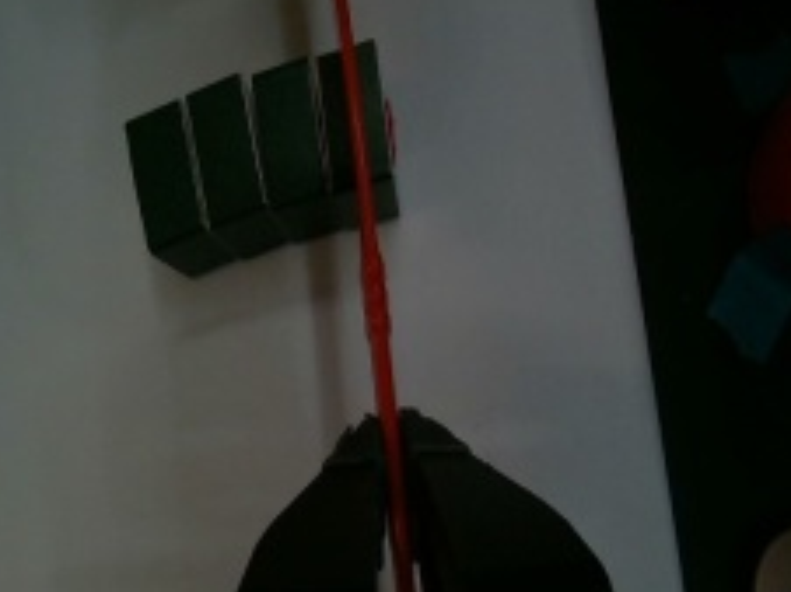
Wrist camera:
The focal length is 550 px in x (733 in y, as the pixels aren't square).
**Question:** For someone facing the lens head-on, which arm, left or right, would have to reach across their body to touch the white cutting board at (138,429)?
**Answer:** Left

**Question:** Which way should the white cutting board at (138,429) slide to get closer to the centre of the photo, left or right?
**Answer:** Right

